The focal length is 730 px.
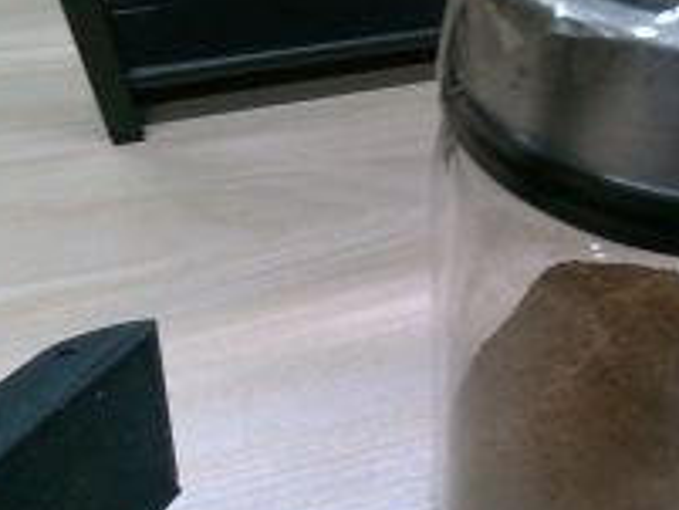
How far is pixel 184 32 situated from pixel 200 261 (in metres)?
0.129

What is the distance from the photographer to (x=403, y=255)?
0.786 ft

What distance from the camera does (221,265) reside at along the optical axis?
241mm

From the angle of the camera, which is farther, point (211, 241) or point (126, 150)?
point (126, 150)

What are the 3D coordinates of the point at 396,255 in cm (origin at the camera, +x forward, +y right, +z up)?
(24.0, 1.9, 0.0)

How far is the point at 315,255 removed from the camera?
0.796ft

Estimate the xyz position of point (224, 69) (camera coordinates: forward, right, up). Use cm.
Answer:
(31.0, -4.4, 7.4)

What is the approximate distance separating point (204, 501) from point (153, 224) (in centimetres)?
10.8

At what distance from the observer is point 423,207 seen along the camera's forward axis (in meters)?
0.257

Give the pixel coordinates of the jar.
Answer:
(636, 396)

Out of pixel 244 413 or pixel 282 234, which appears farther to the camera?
pixel 282 234

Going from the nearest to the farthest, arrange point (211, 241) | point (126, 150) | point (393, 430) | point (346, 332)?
point (393, 430), point (346, 332), point (211, 241), point (126, 150)

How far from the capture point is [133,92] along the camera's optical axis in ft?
0.987

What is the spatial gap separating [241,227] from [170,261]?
2.6cm

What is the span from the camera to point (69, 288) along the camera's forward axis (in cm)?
23.7

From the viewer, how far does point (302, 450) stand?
0.187 metres

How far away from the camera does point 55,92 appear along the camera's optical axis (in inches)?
12.94
